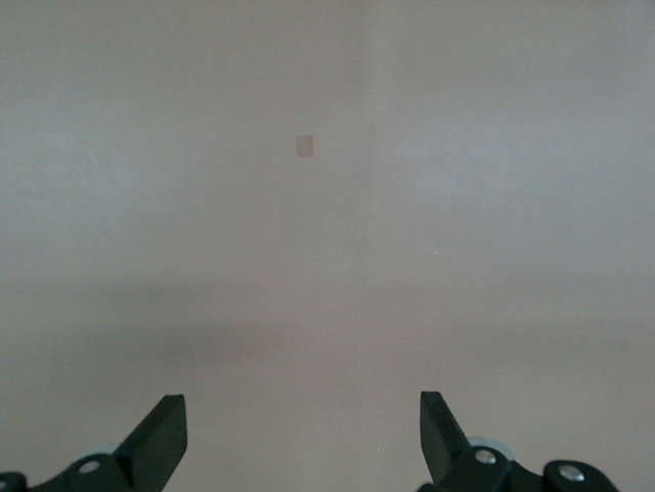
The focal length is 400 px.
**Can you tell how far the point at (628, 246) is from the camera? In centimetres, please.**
60 cm.

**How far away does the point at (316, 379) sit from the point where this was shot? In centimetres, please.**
60 cm.

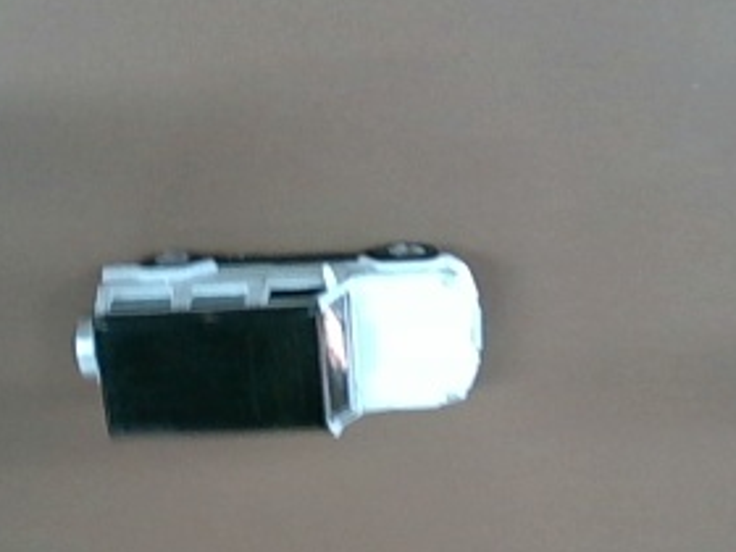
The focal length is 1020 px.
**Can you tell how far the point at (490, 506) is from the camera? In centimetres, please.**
38 cm.

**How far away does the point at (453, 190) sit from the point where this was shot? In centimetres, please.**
35 cm.

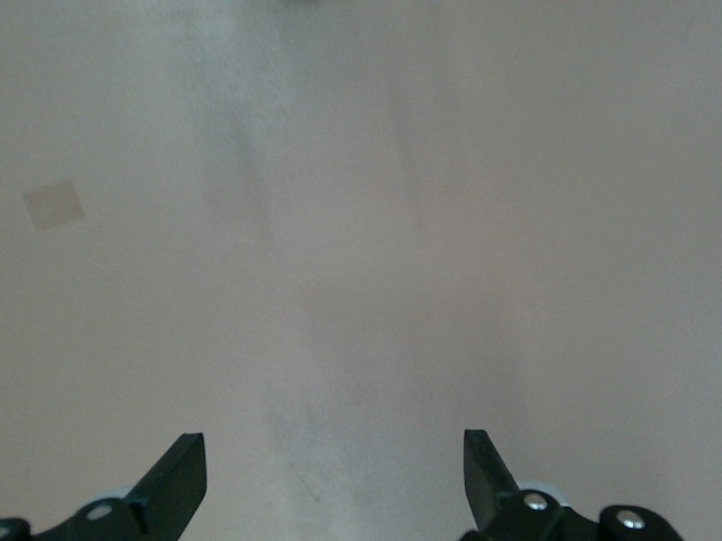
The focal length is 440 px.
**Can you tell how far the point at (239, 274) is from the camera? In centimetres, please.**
28 cm.

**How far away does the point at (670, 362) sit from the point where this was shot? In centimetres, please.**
32 cm.

